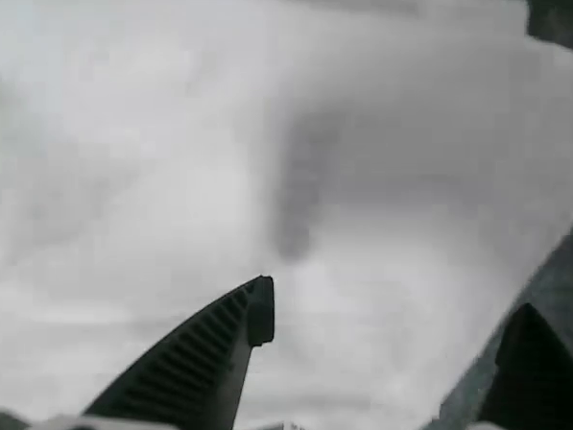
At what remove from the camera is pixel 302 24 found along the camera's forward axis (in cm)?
13.1

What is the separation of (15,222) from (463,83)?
0.526 ft

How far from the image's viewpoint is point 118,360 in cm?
17.9

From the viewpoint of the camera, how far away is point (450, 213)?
0.482 ft

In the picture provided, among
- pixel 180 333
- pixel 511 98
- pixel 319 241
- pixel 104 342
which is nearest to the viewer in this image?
pixel 180 333

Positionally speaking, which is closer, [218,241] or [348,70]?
[348,70]

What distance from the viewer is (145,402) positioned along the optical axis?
8.3 cm

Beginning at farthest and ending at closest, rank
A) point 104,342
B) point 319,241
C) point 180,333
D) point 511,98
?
1. point 104,342
2. point 319,241
3. point 511,98
4. point 180,333

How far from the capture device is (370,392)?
176 millimetres

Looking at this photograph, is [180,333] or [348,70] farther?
[348,70]

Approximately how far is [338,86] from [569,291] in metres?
0.11

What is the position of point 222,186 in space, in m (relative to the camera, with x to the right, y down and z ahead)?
(-0.022, -0.010, 0.150)

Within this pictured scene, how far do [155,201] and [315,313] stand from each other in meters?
0.07

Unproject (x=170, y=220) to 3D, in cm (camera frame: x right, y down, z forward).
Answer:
(-4.1, 0.2, 15.5)

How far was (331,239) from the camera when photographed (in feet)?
0.50

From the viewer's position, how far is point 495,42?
5.06 inches

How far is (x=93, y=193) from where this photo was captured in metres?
0.15

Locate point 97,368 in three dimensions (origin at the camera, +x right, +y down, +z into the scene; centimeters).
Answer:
(-7.8, 6.3, 18.1)

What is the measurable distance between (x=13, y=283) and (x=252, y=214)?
9.7cm

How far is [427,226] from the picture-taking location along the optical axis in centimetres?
14.9

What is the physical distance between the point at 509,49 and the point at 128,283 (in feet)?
0.50

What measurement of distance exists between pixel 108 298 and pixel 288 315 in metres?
0.07

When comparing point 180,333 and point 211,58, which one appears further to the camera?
point 211,58
